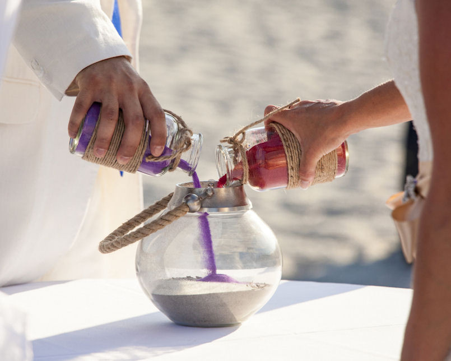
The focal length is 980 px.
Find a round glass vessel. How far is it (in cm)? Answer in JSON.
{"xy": [211, 260], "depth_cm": 111.0}
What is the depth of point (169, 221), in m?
1.12
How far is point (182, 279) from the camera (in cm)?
111.9
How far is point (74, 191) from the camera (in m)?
1.59
